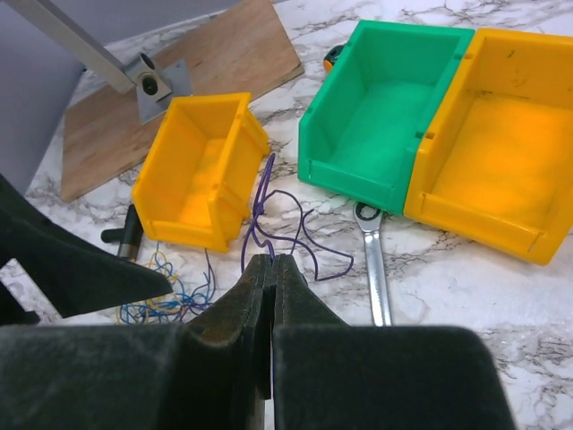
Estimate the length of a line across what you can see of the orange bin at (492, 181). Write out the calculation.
True size ≈ 18.4 cm
Edge pixels: (481, 242), (531, 34)
Size in pixels = √((531 - 481)² + (242 - 34)²) = 214 px
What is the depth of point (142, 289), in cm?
22.2
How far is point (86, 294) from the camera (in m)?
0.22
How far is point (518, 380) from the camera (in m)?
0.27
